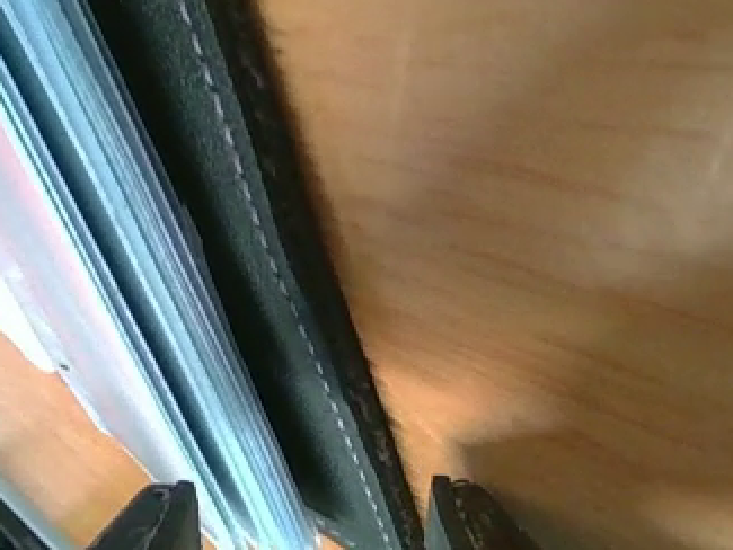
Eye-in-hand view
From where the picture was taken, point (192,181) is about 0.085 m away.
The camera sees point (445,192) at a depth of 0.070 m.
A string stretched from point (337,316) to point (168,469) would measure 0.038 m.
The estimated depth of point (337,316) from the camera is 0.090 m.
